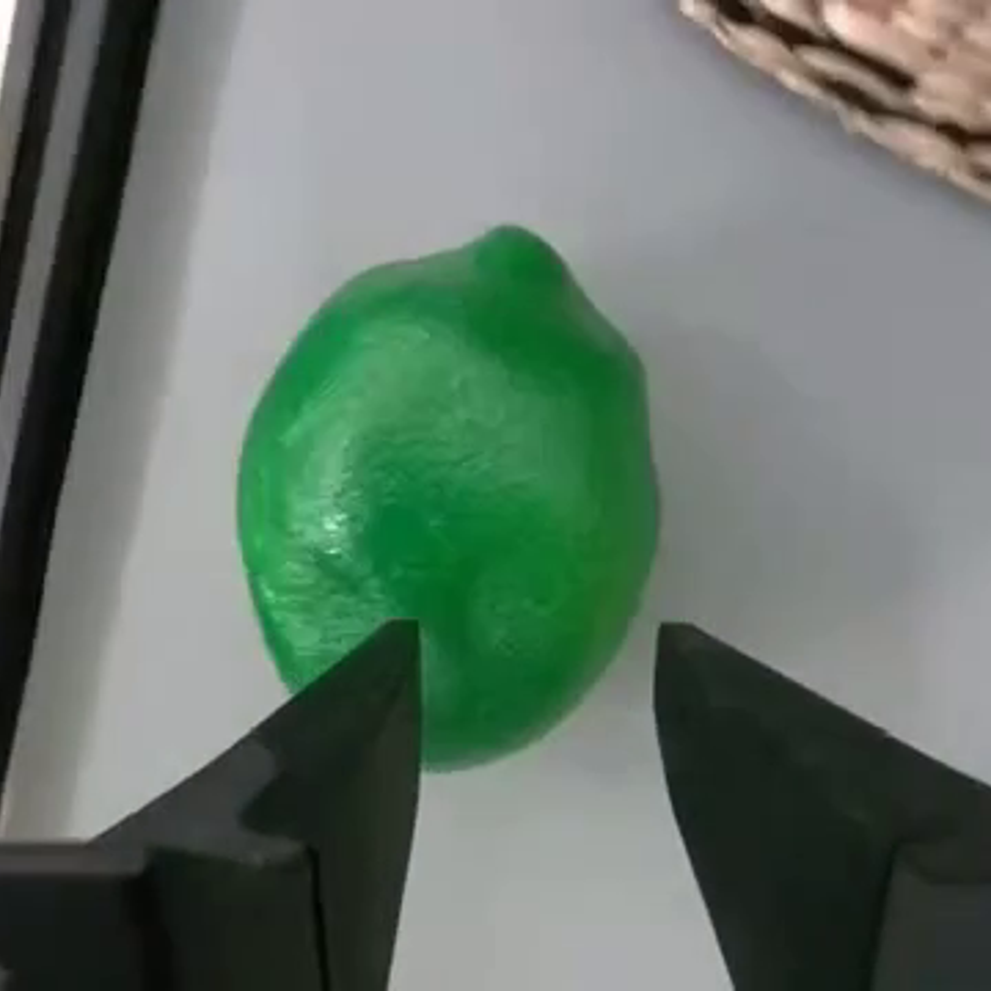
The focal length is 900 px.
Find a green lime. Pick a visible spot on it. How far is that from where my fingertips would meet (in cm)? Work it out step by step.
Where the fingertips would meet: at (541, 659), depth ≈ 11.0 cm
Green lime: at (450, 496), depth ≈ 12.0 cm
Forward = object depth - fingertip depth = 12.0 - 11.0 = 1.0 cm
Right of the fingertips ≈ -1.1 cm
Down from the fingertips ≈ -2.0 cm
Distance = √(forward² + right² + down²) = √(1.0² + (-1.1)² + (-2.0)²) = 2.5 cm
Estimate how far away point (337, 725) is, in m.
0.076
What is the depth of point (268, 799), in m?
0.064
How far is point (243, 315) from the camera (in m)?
0.183
